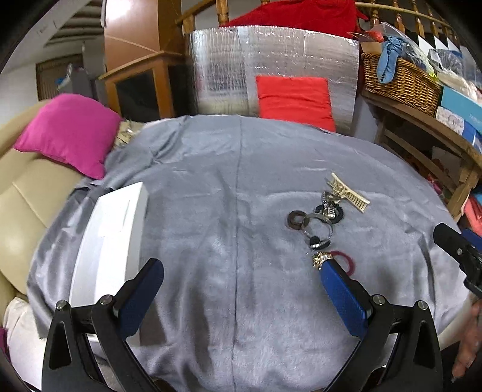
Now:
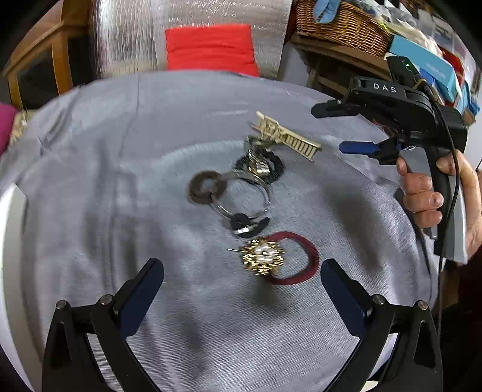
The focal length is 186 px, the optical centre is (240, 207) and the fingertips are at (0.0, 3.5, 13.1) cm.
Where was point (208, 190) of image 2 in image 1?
[298, 222]
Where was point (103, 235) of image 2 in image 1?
[231, 235]
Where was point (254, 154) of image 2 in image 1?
[327, 204]
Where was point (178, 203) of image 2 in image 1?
[279, 226]
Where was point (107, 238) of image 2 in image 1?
[235, 237]
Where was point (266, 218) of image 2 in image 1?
[328, 242]
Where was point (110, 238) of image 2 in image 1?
[236, 237]
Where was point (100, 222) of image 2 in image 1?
[229, 226]
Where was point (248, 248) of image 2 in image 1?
[316, 255]
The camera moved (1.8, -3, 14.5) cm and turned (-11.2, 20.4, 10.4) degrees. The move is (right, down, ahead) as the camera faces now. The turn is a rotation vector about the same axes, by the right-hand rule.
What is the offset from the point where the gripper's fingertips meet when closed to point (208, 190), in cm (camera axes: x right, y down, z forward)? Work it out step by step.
Match in image 1: (298, 222)
Lens distortion: too large to triangulate
Depth by eye ≈ 20.4 cm
Right of the camera = (x - centre x) × depth / focal length = (208 - 240) × 20.4 / 186 = -3.5 cm
Down from the camera = (y - centre y) × depth / focal length = (190 - 207) × 20.4 / 186 = -1.9 cm
Offset = (right, down, depth) - fingertips = (-3.5, -1.9, 20.4) - (0.0, 3.5, 13.1) = (-3.5, -5.4, 7.3) cm
Between the fingers? no
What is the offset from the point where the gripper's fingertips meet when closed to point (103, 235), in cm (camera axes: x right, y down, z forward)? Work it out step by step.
Match in image 1: (231, 235)
Lens distortion: too large to triangulate
Depth by eye ≈ 15.0 cm
Right of the camera ≈ -14.0 cm
Down from the camera ≈ 2.9 cm
Offset = (right, down, depth) - fingertips = (-14.0, 2.9, 15.0) - (0.0, 3.5, 13.1) = (-14.0, -0.6, 1.9) cm
Between the fingers? no
